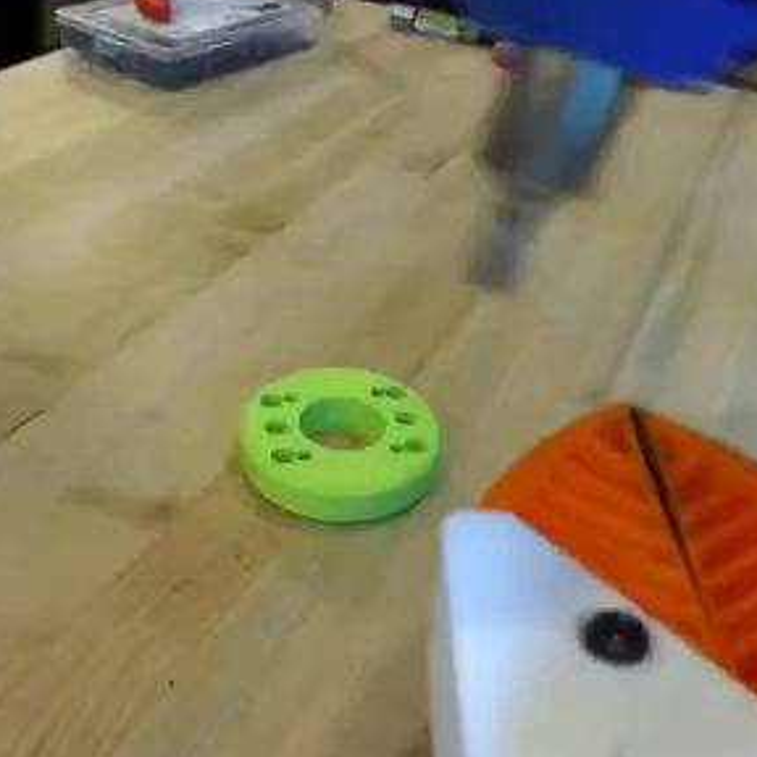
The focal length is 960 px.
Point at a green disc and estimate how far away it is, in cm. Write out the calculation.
Position in the image: (340, 437)
Opposite edges: (240, 445), (437, 445)
Size in pixels = 437 - 240 = 197 px
Actual size ≈ 8.4 cm
Distance = focal length * actual size / size in pixels = 960 * 8.4 / 197 = 40.9 cm
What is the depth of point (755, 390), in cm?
50.9
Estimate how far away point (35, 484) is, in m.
0.395
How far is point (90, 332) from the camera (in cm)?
48.5
